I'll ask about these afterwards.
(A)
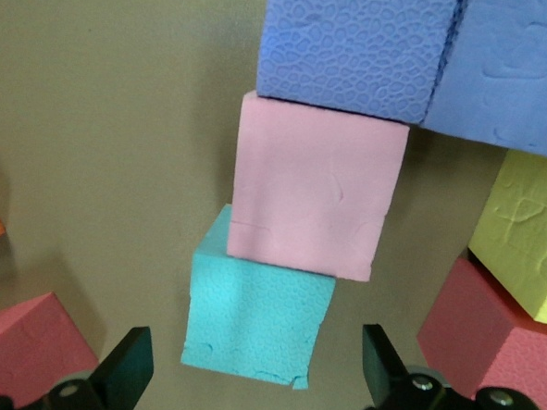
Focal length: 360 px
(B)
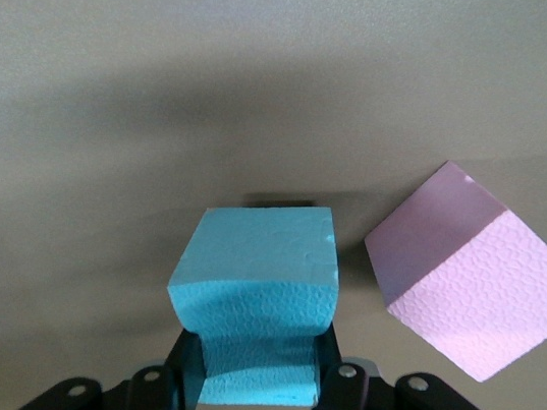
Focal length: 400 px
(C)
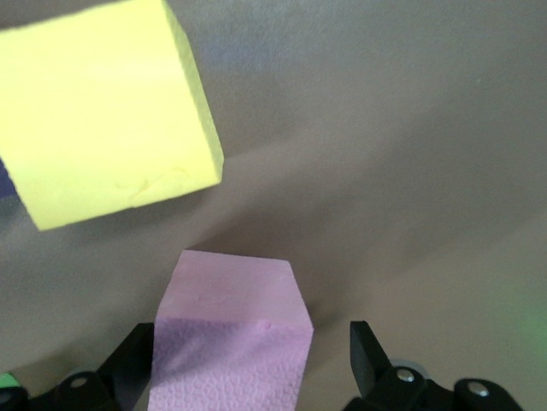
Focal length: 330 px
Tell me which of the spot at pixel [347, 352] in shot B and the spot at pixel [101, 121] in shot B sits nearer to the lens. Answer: The spot at pixel [101, 121] in shot B
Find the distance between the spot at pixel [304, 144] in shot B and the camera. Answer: 19.1 centimeters
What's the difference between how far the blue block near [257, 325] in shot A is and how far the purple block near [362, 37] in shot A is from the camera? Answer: 3.7 centimeters
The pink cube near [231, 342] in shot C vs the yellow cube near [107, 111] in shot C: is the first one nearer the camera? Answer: No
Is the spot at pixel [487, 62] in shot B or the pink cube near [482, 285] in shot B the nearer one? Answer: The pink cube near [482, 285] in shot B
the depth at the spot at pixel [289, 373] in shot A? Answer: 15.5 centimeters
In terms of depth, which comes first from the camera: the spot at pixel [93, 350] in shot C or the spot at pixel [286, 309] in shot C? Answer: The spot at pixel [286, 309] in shot C
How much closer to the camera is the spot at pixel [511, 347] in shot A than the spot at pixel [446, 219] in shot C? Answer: 4.4 centimeters
